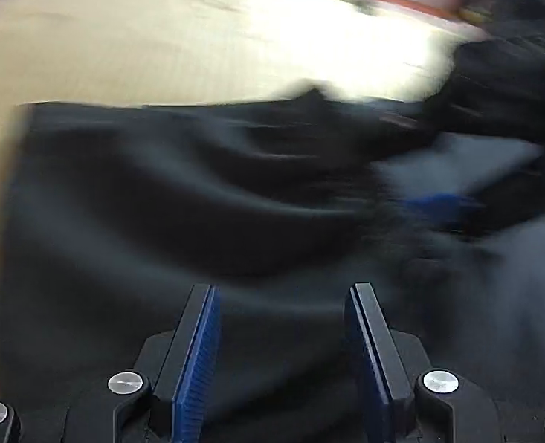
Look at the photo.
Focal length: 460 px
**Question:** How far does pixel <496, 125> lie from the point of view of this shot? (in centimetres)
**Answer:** 14.3 centimetres

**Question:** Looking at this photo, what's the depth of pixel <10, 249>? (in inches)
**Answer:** 7.2 inches

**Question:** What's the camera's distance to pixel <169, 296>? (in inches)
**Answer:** 7.2 inches

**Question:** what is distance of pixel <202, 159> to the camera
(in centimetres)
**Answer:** 23.0 centimetres

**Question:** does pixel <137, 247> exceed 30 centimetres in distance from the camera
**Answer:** no

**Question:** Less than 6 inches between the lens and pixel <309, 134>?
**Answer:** no

